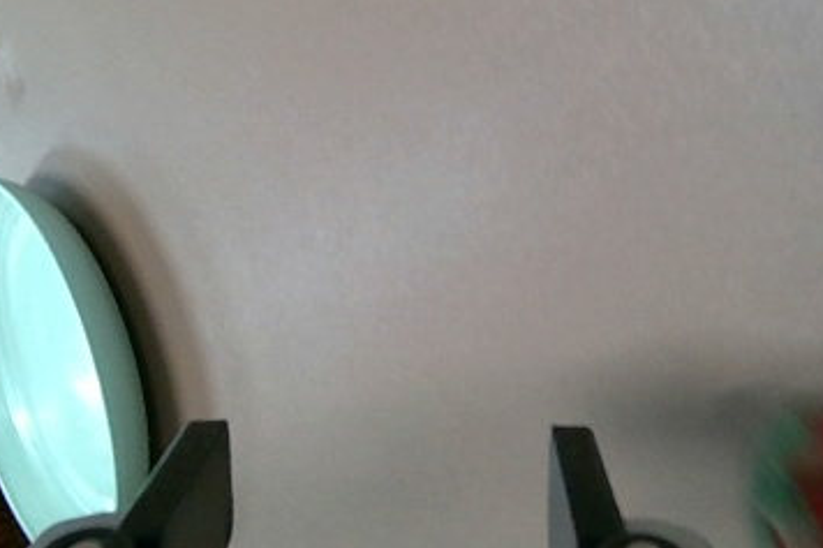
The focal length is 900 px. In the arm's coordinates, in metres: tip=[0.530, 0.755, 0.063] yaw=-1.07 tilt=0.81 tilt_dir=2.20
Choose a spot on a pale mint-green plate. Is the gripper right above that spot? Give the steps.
Pale mint-green plate: at (42, 343)
Where the gripper would land: (601, 360)
Offset right in the picture ≈ -0.349 m
Offset up in the picture ≈ -0.105 m
Picture right, in the arm's axes = (cos(yaw), sin(yaw)) = (cos(-1.07), sin(-1.07)) = (0.480, -0.877)
Picture up, in the arm's axes = (-sin(yaw), cos(yaw)) = (0.877, 0.480)
Move = offset right × picture right + offset up × picture up = -0.349 × (0.480, -0.877) + (-0.105) × (0.877, 0.480) = (-0.260, 0.256) m
Target = tip + move = (0.530, 0.755) + (-0.260, 0.256) = (0.270, 1.011) m
Length of the move = √((-0.260)² + 0.256²) = 0.365 m
Lined up (within 0.02 m)? 0.365 ≥ 0.02, so no
